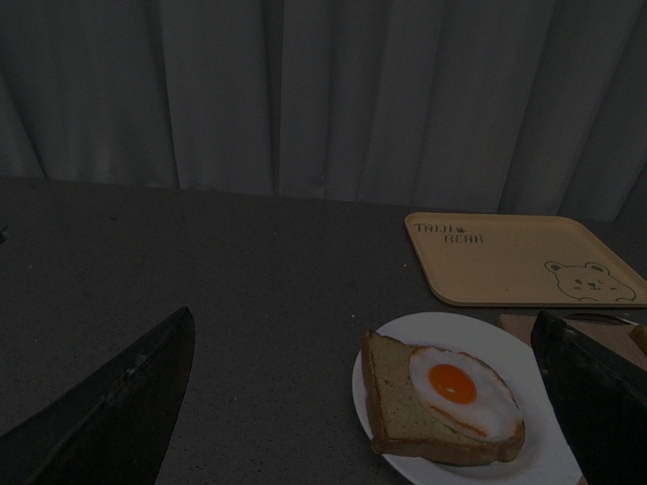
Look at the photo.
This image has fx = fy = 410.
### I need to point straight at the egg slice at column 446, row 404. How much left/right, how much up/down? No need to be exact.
right by 0.10 metres, down by 0.22 metres

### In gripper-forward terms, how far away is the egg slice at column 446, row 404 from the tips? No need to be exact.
0.15 metres

